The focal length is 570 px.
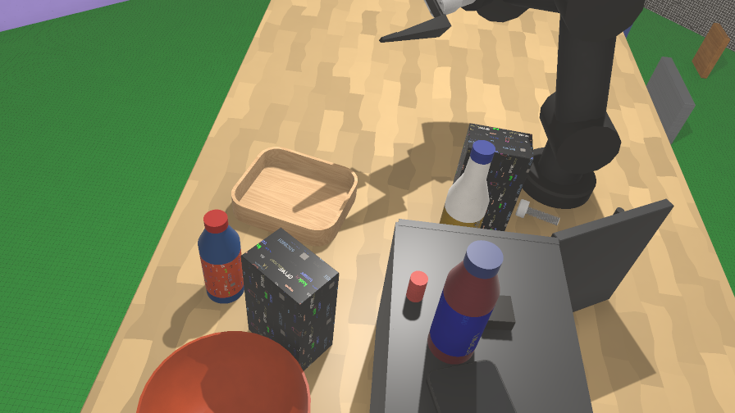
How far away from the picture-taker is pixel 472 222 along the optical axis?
0.817m

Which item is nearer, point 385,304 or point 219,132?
point 385,304

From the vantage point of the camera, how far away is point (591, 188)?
3.327 feet

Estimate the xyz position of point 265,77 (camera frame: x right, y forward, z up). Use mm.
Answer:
(-216, 1212, 273)

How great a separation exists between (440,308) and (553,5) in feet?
1.717

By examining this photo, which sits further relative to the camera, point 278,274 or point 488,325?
point 278,274

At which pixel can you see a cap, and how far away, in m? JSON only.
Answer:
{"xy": [417, 286], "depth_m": 0.574}

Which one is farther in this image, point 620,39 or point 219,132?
point 620,39

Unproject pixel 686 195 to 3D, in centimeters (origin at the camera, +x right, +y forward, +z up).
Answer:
(60.0, 107.7, 2.1)

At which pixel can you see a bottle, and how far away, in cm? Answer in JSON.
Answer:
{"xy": [466, 303], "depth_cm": 47.9}

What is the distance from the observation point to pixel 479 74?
4.260 feet

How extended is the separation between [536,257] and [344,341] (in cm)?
29.7

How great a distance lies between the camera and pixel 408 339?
56.3 cm

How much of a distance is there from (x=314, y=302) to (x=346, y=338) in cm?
15.8

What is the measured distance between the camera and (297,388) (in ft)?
2.279

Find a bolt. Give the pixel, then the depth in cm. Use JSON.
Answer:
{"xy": [535, 212], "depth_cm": 97.9}

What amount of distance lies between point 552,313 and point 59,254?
6.072 feet

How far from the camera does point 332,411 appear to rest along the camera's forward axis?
726 millimetres

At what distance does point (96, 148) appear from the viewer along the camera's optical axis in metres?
2.339

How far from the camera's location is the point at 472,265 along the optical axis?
0.458 meters
